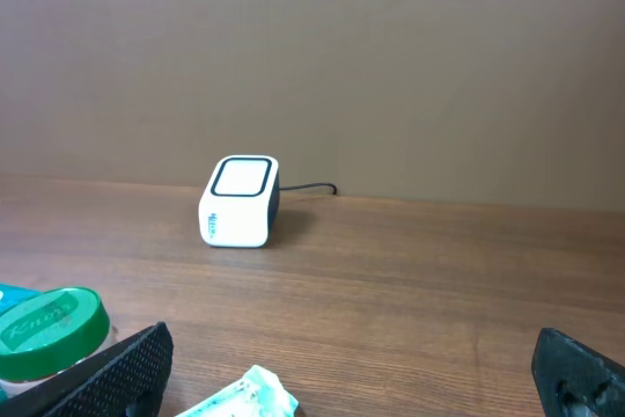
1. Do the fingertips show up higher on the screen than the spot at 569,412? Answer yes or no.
yes
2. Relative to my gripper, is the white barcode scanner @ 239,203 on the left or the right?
left
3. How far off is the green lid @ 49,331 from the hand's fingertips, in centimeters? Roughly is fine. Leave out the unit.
25
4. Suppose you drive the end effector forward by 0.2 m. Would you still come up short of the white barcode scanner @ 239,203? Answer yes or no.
yes
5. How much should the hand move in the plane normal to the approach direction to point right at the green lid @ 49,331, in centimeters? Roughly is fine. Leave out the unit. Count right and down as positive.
(-20, 10)
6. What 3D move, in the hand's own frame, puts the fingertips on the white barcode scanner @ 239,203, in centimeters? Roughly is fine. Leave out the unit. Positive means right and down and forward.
(-15, 12, 36)
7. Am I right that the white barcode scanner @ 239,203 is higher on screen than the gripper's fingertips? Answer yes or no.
yes
